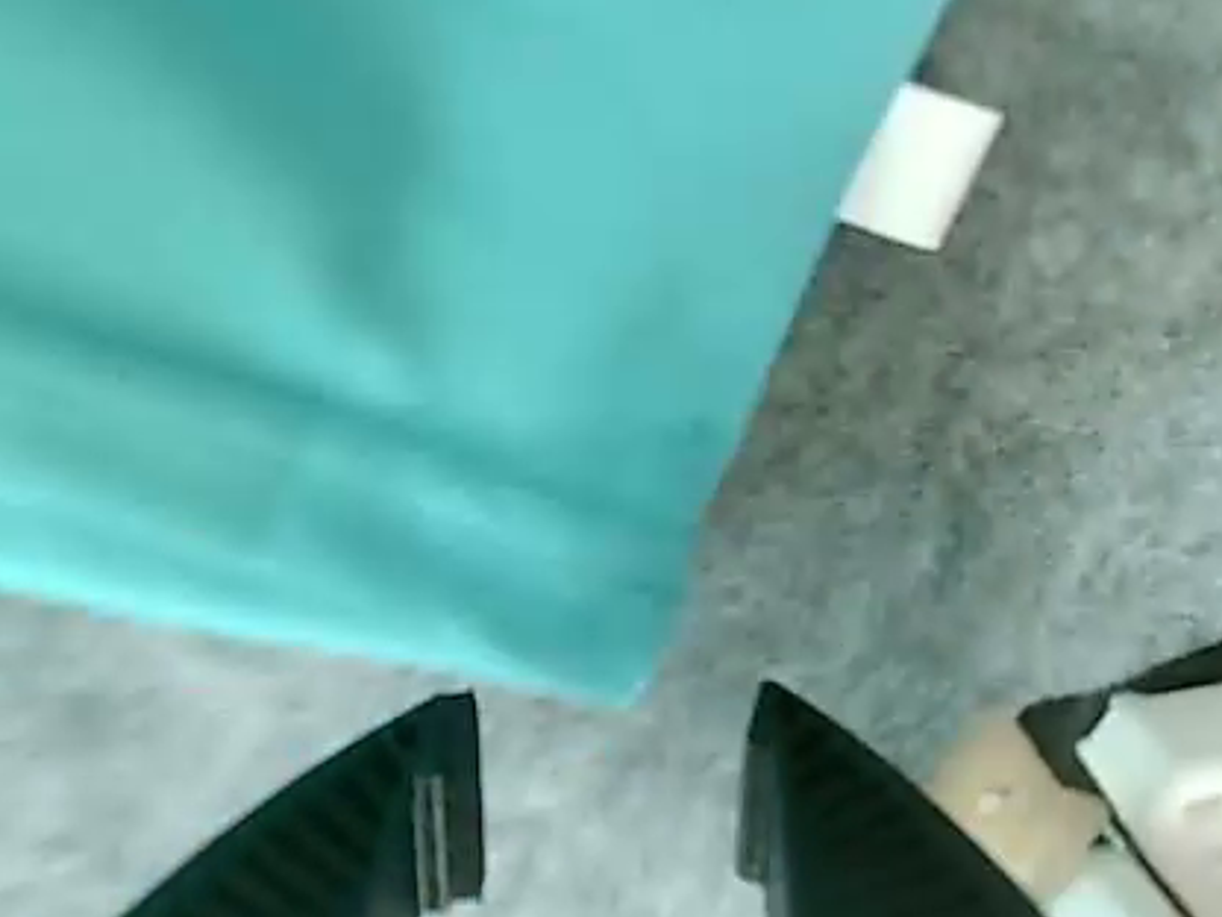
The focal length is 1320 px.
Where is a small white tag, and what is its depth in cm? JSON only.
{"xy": [923, 168], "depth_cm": 13.1}
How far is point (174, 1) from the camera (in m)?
0.114
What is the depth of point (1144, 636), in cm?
16.7
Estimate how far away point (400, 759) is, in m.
0.120
